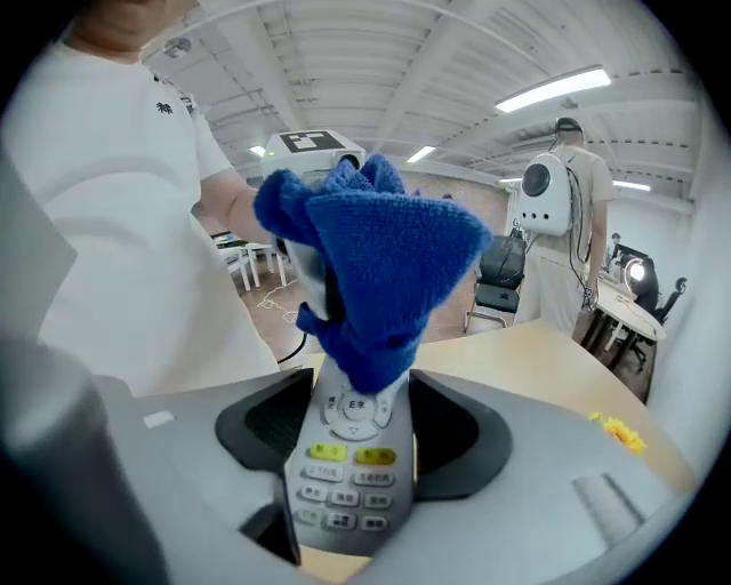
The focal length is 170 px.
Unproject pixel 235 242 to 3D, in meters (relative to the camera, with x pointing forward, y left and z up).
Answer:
(2.272, 1.993, 0.715)

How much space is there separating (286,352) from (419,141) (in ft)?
14.419

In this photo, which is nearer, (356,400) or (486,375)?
(356,400)

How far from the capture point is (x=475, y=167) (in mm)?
3620

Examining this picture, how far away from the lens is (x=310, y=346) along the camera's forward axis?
1489mm

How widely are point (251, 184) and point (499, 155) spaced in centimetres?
582.0

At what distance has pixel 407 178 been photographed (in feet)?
13.068

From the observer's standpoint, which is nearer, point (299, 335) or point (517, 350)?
point (517, 350)

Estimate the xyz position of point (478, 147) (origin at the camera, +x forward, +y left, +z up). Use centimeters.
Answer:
(265.5, -242.4, 300.3)

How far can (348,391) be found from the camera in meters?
0.068

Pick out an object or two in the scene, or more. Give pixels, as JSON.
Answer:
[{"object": "grey remote control", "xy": [350, 481]}]

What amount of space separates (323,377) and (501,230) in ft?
20.959

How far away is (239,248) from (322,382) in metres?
2.905

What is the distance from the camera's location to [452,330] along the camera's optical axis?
5.437 ft

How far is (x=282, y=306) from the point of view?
2.072m

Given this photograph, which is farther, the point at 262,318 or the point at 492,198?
the point at 492,198

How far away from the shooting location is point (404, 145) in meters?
3.106

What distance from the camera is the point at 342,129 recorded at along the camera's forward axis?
2.564 meters
